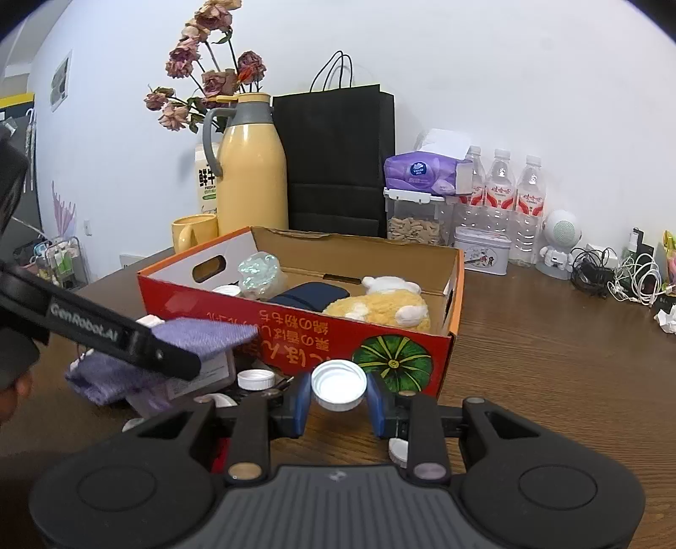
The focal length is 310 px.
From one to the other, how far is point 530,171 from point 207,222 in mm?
637

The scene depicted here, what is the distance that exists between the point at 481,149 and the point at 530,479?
2.137 ft

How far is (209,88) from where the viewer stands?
1.594 feet

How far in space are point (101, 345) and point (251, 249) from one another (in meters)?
0.389

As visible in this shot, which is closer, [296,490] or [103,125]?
[296,490]

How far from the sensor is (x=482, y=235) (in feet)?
1.671

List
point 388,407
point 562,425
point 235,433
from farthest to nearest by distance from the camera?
point 562,425
point 388,407
point 235,433

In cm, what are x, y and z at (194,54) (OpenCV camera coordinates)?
(-29.5, -51.2, 43.5)

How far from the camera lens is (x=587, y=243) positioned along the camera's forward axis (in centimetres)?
50.9

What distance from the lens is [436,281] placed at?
412mm

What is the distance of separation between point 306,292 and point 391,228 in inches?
11.06

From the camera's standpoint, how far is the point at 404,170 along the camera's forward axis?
501 mm

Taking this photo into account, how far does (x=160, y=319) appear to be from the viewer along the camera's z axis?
0.293 m

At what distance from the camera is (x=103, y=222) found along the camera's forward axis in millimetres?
1175

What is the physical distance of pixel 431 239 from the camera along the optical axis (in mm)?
528

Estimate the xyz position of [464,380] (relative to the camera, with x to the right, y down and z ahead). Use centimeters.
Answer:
(11.3, 6.8, 26.3)

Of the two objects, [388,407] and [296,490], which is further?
[388,407]

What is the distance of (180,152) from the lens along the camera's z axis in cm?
84.3

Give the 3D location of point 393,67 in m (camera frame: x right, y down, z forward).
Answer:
(0.115, -0.510, 0.525)

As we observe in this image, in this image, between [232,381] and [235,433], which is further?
[232,381]

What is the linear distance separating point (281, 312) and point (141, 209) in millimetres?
1137

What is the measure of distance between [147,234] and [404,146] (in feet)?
3.317

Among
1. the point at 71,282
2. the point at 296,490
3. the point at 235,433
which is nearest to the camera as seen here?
the point at 296,490
